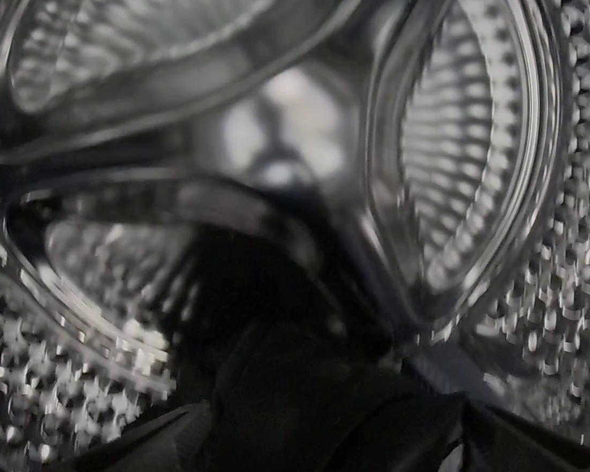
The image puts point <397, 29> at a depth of fourteen centimetres.
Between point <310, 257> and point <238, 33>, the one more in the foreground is point <238, 33>.
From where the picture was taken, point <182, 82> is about fourteen centimetres away.
